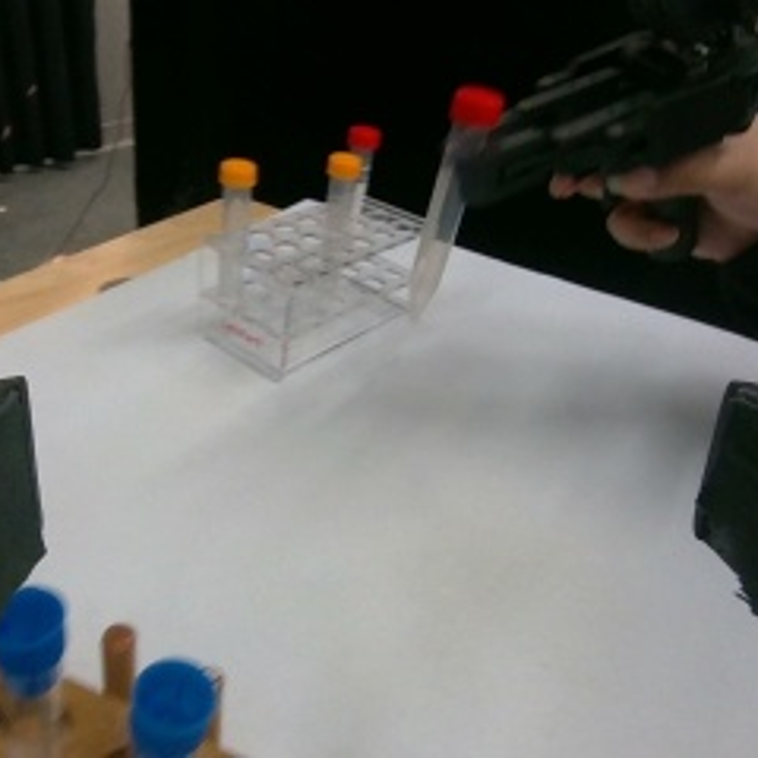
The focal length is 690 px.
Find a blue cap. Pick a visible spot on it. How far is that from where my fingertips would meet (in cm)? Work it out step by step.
Where the fingertips would meet: at (361, 425), depth: about 11.4 cm
Blue cap: at (175, 699), depth: about 13.3 cm
Forward = object depth - fingertip depth = 13.3 - 11.4 = 1.9 cm
Right of the fingertips: about -3.5 cm
Down from the fingertips: about 5.5 cm
Distance = sqrt(forward^2 + right^2 + down^2) = sqrt(1.9^2 + (-3.5)^2 + 5.5^2) = 6.8 cm
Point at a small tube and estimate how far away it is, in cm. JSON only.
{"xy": [478, 102], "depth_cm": 29.9}
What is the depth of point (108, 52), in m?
2.62
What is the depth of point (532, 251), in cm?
108.7
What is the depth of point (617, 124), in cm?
29.5
